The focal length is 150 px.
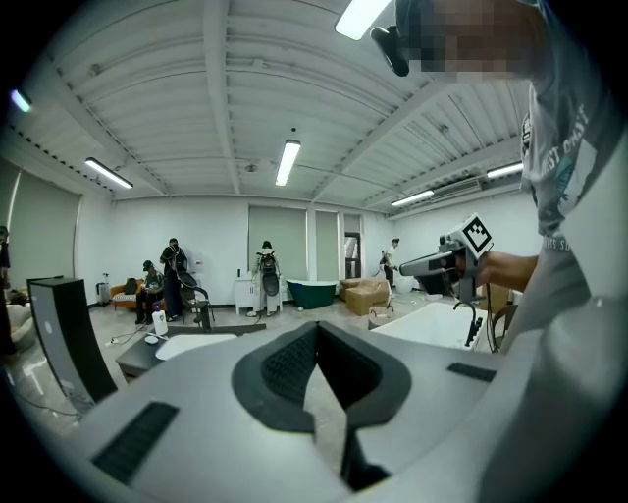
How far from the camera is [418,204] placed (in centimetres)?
392.9

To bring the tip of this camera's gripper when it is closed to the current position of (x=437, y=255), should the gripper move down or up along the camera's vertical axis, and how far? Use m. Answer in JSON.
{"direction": "up", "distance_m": 0.044}

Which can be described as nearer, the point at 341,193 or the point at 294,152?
the point at 294,152

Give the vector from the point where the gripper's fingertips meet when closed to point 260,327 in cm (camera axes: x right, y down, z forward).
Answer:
(-36.9, 45.7, 77.0)

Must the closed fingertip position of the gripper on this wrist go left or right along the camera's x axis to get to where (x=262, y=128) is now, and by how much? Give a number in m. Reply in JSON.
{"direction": "left", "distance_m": 0.677}

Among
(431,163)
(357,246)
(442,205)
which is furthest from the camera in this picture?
(357,246)

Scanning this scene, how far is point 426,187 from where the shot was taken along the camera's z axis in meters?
2.998

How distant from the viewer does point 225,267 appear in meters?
3.043

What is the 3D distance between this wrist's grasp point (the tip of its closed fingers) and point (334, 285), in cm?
344.2

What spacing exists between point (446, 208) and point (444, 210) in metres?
0.079

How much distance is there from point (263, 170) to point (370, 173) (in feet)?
6.915

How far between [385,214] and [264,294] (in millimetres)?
4559

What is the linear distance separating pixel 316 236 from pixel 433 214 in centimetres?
350.7

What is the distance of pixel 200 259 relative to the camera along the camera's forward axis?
106.52 inches

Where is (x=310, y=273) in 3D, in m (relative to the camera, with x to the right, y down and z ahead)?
(-0.118, 0.602, 3.815)

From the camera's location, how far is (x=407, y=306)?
2.955 meters

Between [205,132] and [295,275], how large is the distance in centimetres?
339.9

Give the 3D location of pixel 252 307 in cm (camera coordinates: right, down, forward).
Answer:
(-127.7, 115.7, 278.5)

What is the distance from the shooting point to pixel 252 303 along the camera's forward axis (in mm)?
2774

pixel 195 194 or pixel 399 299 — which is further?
pixel 399 299

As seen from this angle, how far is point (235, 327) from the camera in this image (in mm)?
843

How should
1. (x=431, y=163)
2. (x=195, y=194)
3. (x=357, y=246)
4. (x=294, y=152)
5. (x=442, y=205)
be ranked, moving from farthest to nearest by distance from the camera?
(x=357, y=246) > (x=442, y=205) > (x=195, y=194) > (x=431, y=163) > (x=294, y=152)

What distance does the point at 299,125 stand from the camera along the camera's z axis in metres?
1.513

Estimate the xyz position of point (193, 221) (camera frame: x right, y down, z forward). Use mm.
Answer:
(-2769, -664, 2789)

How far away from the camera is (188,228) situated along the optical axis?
2.738m

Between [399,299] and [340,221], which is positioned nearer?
[399,299]

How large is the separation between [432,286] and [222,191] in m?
3.819
